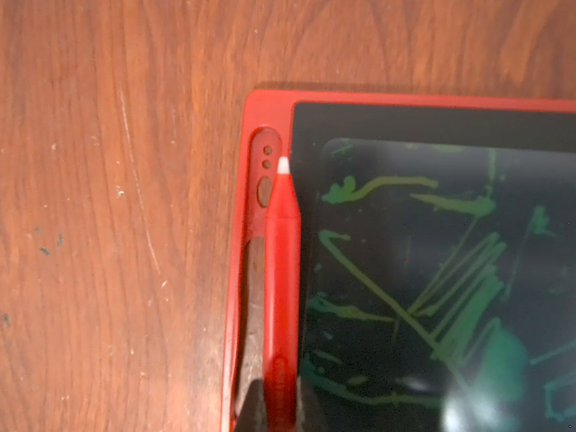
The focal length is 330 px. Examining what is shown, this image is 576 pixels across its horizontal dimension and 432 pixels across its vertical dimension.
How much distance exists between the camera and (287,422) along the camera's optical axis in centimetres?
8.7

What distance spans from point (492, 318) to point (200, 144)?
9.6 centimetres

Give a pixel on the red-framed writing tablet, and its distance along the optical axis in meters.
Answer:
(565, 305), 0.087 meters

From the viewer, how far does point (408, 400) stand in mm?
96

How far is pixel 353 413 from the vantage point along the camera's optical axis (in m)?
0.099

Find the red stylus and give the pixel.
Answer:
(280, 279)

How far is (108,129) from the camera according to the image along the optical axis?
0.107 meters

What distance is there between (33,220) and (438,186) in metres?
0.134

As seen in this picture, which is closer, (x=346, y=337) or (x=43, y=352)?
(x=346, y=337)

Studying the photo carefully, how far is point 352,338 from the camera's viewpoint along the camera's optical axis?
0.097 metres

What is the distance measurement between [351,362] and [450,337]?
2.9 centimetres

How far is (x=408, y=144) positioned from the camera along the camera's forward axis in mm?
90

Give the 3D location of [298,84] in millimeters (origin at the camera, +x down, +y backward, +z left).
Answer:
(-36, -95, -3)

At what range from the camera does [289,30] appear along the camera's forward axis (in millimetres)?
94

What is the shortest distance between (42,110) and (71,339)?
0.249 ft

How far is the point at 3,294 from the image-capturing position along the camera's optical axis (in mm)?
121

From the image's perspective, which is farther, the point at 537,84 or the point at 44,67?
the point at 44,67

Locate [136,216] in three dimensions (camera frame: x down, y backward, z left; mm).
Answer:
(0, -108, 50)
